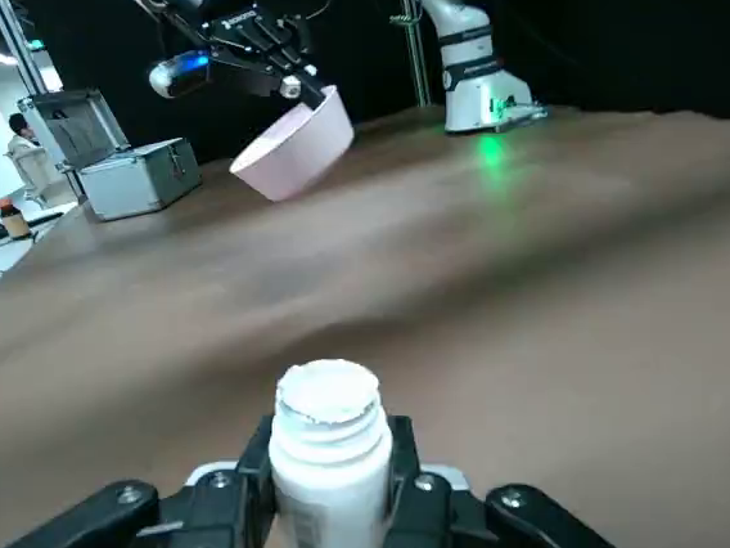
- Give me the depth of the white bottle at (332, 477). I need it in cm. Reply in plain English.
- Approximately 11.8 cm.
- Between the surface at (319, 287) and the surface at (275, 453), which is further from where the shot was taken? Reply in plain English.
- Probably the surface at (319, 287).
- Would you say the surface at (153, 242) or the surface at (8, 342) is farther from the camera? Reply in plain English.
- It would be the surface at (153, 242).
- Looking at this photo, what's the depth of the surface at (287, 250) in cm? Reply in plain English.
- That's 65.5 cm.
- How long would a straight line from the white bottle at (332, 477) to the surface at (193, 363) be in cm? Reply in plain English.
- 35.0 cm or so.
- Work out how much farther the surface at (193, 363) lies from the camera than the surface at (423, 485) does. I need it in cm. Reply in plain English.
- 33.1 cm more distance.
